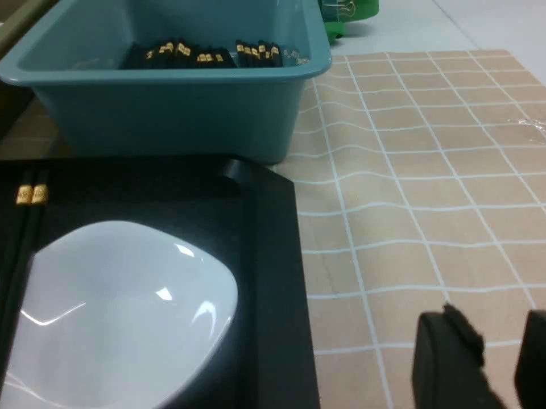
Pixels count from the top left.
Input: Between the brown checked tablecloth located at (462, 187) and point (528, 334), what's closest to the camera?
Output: Point (528, 334)
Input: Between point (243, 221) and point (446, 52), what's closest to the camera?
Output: Point (243, 221)
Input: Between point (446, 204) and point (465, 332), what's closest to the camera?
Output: Point (465, 332)
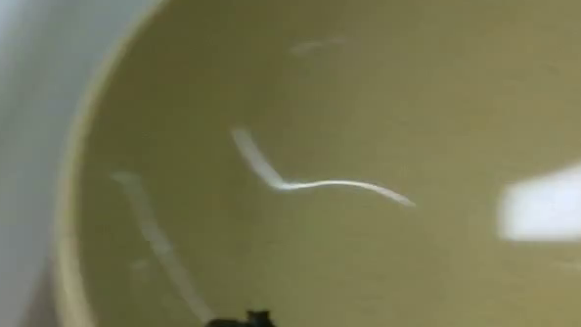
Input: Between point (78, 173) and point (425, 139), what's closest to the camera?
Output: Point (78, 173)
